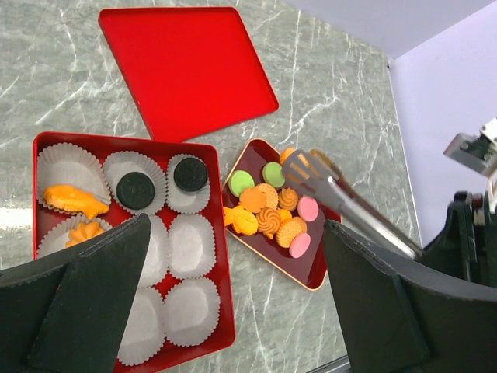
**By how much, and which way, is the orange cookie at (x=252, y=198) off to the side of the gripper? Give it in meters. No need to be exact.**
0.01 m to the right.

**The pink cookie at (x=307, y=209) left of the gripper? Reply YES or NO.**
NO.

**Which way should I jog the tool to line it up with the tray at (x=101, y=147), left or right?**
Left.

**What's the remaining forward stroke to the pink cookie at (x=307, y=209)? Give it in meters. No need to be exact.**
Approx. 0.22 m.

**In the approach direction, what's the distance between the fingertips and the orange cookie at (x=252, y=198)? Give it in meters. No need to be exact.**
Approx. 0.20 m.

